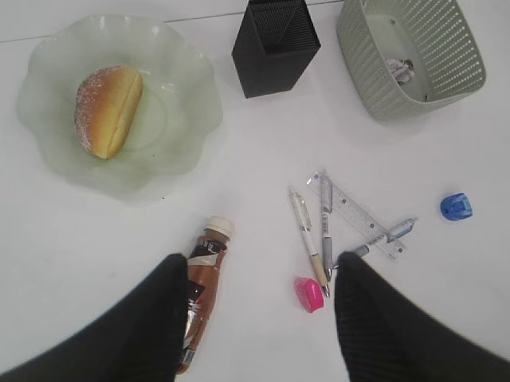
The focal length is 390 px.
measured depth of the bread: 43 centimetres.
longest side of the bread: 11 centimetres.
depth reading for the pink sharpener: 46 centimetres.
